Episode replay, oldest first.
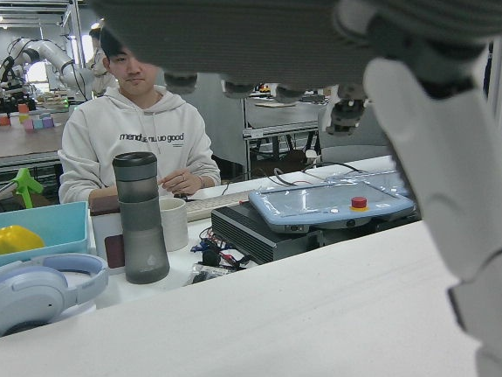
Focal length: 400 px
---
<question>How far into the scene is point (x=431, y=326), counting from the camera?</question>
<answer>about 458 mm</answer>
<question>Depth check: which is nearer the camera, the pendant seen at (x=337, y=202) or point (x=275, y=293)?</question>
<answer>point (x=275, y=293)</answer>
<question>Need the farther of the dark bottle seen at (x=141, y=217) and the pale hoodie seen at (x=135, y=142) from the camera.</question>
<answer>the pale hoodie</answer>
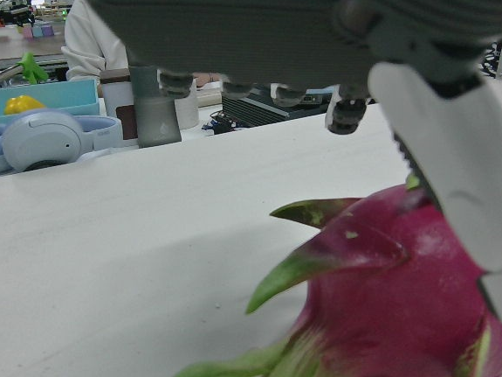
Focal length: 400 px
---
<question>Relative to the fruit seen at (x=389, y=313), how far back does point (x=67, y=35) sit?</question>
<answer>about 1176 mm</answer>
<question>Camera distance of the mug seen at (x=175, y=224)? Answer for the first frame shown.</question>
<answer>about 846 mm</answer>
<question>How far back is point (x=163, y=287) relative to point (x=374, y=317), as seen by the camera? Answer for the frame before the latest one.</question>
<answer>about 246 mm</answer>
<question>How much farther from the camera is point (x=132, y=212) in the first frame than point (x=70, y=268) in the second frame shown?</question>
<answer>389 mm</answer>
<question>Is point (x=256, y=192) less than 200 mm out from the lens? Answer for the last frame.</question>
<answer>no</answer>
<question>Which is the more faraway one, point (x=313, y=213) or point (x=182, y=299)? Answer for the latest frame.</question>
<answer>point (x=182, y=299)</answer>
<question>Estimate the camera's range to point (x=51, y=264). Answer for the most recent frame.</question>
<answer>about 319 mm</answer>
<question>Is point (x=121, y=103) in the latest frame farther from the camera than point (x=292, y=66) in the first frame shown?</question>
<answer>yes</answer>
